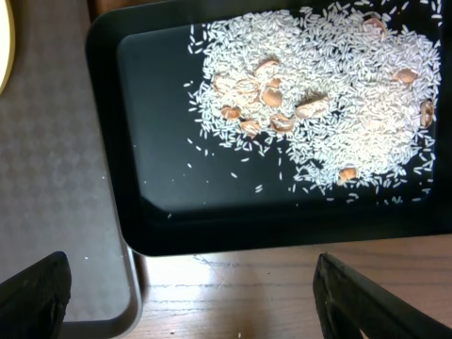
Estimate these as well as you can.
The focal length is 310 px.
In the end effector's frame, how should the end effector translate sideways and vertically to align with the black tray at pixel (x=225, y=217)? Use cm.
3.3 centimeters to the right, 8.4 centimeters down
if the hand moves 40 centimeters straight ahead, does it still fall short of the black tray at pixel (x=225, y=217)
No
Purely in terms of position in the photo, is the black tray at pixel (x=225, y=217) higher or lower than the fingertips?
Higher
